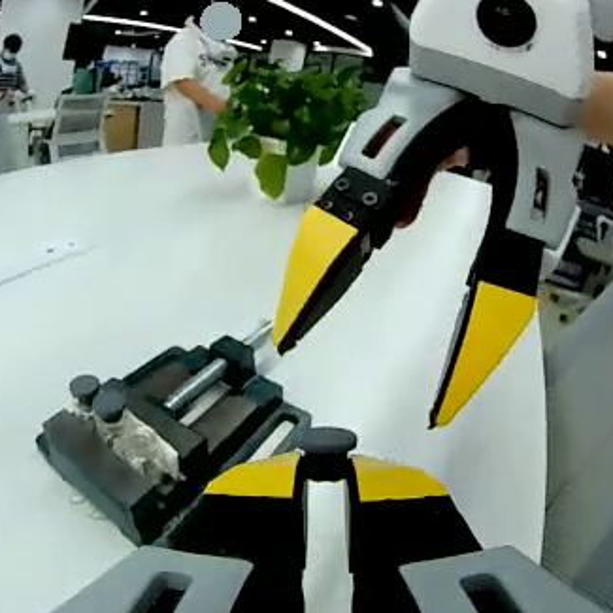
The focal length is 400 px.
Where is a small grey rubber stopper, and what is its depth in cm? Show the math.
Pixel: (327, 440)
Edges: (300, 440), (355, 440)
Size in the image = 355 - 300 = 55 px
Real size: about 1.7 cm
Distance = focal length * real size / size in the image = 400 * 1.7 / 55 = 12.4 cm
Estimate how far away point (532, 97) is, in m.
0.128
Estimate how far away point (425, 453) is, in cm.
26.4
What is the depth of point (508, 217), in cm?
12.5
